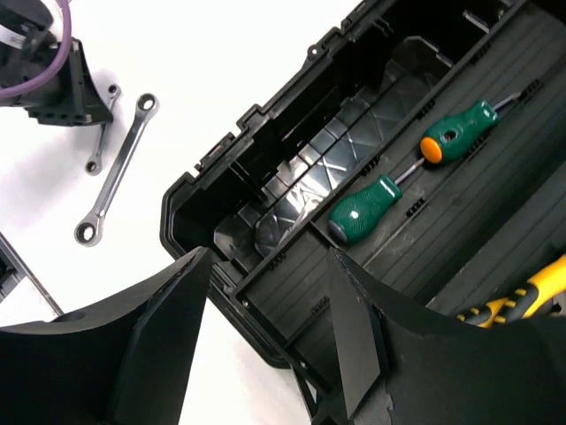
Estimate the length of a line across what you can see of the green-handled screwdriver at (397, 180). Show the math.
Physical size: about 16.0 cm
Edges: (333, 235), (489, 104)
Size in the image = sqrt((489 - 333)^2 + (235 - 104)^2) = 204 px
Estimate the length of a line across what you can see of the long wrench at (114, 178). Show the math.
Physical size: about 23.2 cm
Edges: (82, 245), (154, 97)
Size in the image = sqrt((154 - 82)^2 + (245 - 97)^2) = 165 px
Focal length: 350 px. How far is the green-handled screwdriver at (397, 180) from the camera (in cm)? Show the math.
Distance from the camera = focal length * physical size / size in the image = 350 * 16.0 / 204 = 27.5 cm
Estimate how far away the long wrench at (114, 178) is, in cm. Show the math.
Distance from the camera = focal length * physical size / size in the image = 350 * 23.2 / 165 = 49.2 cm
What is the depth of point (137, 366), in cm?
7.7
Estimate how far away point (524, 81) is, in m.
0.289
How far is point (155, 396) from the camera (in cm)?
8.8
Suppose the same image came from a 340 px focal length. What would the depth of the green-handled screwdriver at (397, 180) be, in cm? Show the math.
Distance from the camera = focal length * physical size / size in the image = 340 * 16.0 / 204 = 26.7 cm
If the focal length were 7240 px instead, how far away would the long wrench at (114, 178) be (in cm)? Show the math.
Distance from the camera = focal length * physical size / size in the image = 7240 * 23.2 / 165 = 1018.0 cm
